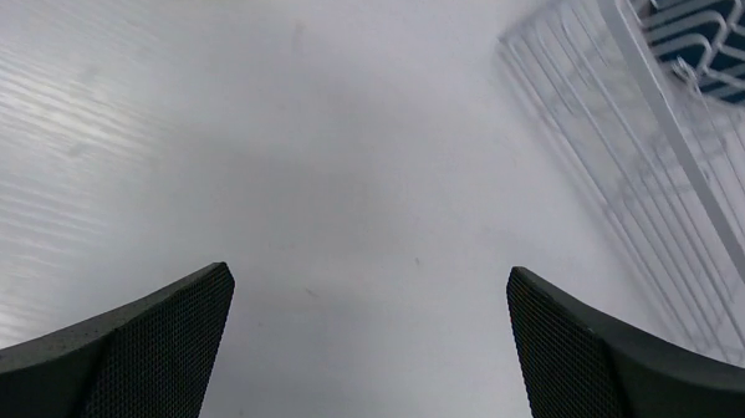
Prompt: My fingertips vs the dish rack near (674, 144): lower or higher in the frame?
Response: lower

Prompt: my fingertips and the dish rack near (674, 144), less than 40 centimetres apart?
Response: yes

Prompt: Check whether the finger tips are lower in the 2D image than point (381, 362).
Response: no

